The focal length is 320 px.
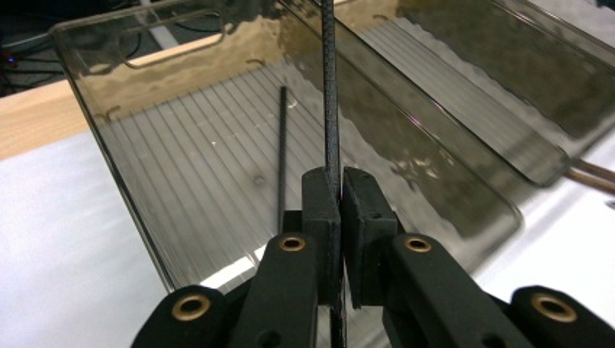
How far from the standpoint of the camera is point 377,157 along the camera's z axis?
230mm

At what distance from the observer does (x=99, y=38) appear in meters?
0.218

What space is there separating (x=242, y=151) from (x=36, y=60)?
1440 mm

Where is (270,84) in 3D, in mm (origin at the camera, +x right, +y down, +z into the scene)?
(-35, -84, 295)

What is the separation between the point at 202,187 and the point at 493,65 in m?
0.302

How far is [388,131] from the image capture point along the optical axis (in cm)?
20.7

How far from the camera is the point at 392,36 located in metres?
0.360

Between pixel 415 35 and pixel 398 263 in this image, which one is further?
pixel 415 35

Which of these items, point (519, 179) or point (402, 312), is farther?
point (519, 179)

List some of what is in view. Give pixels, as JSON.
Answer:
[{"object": "thin black chopstick", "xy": [331, 102]}]

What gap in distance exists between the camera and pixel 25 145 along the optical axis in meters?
0.252

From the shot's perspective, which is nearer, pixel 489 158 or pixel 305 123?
pixel 489 158

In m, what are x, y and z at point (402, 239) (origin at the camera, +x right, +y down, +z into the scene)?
(0.022, 0.015, 0.074)

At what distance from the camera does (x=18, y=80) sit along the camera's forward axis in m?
1.147

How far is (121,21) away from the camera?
8.61 inches

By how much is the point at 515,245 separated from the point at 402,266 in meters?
0.214

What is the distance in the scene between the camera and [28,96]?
27.8 centimetres

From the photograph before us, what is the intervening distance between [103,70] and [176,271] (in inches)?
6.35
